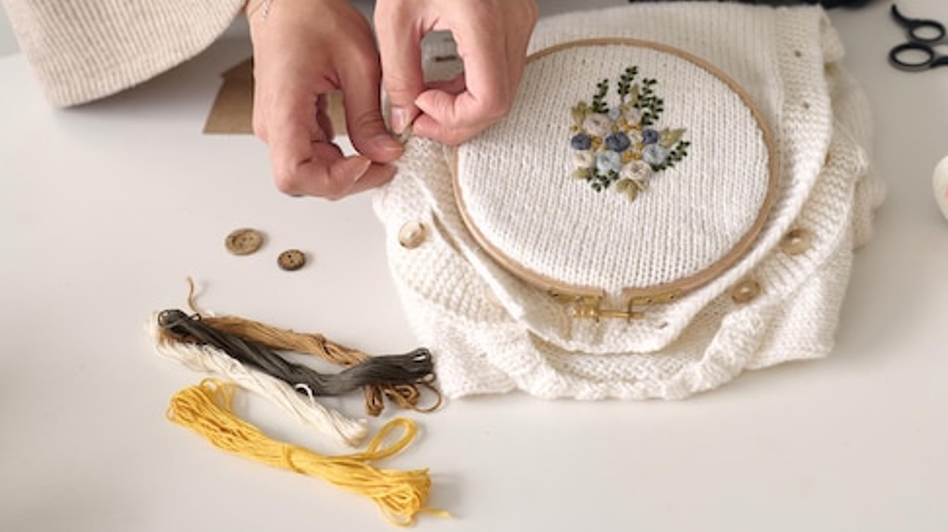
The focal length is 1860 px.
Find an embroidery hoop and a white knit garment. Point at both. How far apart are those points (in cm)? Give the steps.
Embroidery hoop: at (650, 291), depth: about 94.6 cm
White knit garment: at (648, 221), depth: about 96.1 cm
Offset across the image: about 3.5 cm
Depth offset = 96.1 - 94.6 = 1.5 cm
Distance = sqrt(offset across the image^2 + depth offset^2) = sqrt(3.5^2 + 1.5^2) = 3.8 cm
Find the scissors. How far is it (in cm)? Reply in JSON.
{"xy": [941, 38], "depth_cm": 114.5}
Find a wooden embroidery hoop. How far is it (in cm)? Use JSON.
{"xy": [634, 295], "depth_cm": 94.5}
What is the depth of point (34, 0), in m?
1.127
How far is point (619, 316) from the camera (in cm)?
95.5
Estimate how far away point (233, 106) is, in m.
1.143
